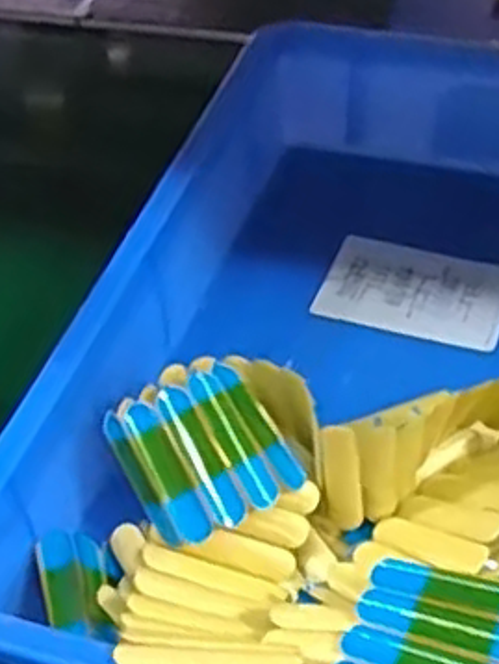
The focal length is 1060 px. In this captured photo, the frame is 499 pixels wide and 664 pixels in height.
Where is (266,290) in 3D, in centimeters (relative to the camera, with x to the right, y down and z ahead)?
(0.9, -2.3, 60.9)

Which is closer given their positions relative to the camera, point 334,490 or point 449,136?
point 334,490

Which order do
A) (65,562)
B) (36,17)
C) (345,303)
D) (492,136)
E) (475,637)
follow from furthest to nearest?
(36,17) > (492,136) > (345,303) > (65,562) > (475,637)

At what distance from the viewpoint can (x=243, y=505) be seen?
1.418 ft

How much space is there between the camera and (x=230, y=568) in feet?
1.46

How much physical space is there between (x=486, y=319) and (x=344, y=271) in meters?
0.08

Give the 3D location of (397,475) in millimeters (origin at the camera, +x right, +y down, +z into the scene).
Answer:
(63, 62, 452)

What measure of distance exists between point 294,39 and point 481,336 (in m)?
0.21

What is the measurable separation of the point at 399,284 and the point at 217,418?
0.636 ft

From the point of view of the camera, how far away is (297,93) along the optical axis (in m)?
0.66

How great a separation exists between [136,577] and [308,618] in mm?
74

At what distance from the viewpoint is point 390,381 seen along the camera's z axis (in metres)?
0.55

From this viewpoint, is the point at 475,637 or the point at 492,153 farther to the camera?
the point at 492,153

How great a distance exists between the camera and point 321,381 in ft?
1.81

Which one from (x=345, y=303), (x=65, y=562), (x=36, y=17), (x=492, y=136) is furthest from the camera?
(x=36, y=17)

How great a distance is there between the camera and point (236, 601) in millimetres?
431

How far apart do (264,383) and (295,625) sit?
0.370 feet

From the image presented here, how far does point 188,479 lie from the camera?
437 millimetres

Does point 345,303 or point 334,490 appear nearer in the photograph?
point 334,490

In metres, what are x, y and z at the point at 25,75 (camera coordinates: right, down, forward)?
(-0.215, -0.243, 1.040)

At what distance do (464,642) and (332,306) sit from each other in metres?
0.25

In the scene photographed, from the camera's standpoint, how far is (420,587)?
389 mm

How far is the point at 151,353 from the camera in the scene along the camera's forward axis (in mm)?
527
